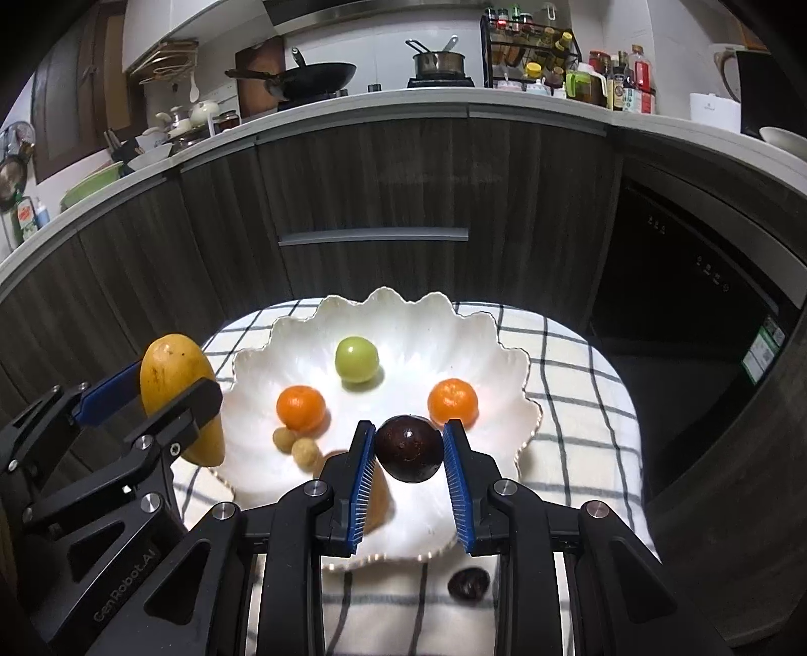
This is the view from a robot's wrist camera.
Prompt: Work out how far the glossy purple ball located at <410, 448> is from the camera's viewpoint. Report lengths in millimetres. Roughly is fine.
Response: 109

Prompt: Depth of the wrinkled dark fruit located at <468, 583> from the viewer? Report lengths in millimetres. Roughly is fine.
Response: 166

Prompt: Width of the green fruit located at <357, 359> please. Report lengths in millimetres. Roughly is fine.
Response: 45

